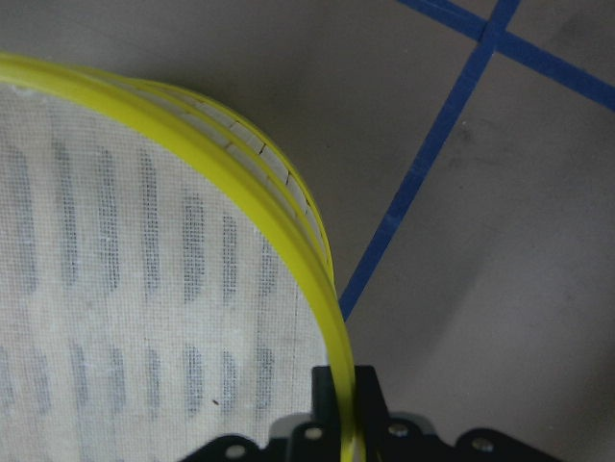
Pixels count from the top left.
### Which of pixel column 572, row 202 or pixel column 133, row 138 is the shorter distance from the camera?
pixel column 133, row 138

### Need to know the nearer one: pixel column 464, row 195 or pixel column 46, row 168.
pixel column 46, row 168

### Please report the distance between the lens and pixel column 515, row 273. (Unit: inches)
10.1

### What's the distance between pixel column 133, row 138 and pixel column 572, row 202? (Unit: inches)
8.8

